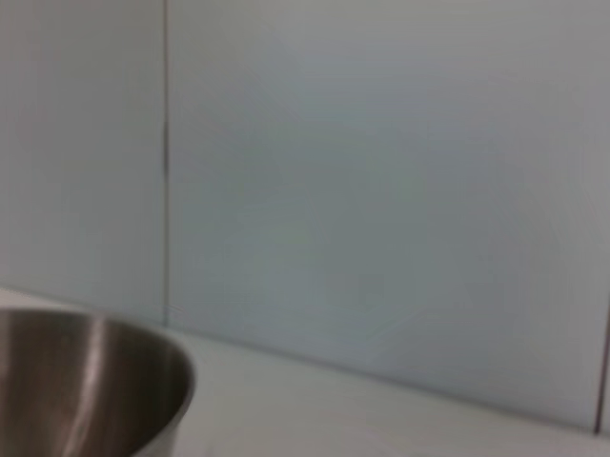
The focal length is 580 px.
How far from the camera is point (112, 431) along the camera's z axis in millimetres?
305

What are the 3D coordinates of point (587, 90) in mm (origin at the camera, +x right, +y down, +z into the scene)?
(184, -93, 388)

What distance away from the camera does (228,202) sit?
1.793 feet

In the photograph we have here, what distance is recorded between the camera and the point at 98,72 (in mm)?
609

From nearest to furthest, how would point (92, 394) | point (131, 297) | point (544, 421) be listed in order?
point (92, 394) < point (544, 421) < point (131, 297)

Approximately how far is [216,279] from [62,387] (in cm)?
25.7

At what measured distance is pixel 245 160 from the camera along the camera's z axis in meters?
0.529

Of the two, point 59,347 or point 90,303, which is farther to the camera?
point 90,303

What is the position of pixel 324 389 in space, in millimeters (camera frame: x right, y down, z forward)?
(11, 136, 492)

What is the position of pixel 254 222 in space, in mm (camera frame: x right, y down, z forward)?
(-54, -7, 536)

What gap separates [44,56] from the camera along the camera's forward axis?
65.1cm

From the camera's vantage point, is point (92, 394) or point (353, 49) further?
point (353, 49)

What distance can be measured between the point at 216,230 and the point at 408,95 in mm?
227

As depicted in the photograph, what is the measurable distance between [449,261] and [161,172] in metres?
0.301

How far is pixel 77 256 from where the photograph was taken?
0.668 metres

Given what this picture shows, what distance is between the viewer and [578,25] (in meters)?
0.385

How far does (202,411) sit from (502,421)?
23.3 centimetres

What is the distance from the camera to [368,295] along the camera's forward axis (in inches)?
19.40

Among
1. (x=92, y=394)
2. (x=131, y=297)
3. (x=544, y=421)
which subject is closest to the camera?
(x=92, y=394)

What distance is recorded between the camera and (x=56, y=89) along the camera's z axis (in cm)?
64.8

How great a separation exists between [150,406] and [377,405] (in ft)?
0.746

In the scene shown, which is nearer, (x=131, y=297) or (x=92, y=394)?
(x=92, y=394)

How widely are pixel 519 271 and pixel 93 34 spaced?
0.477 metres
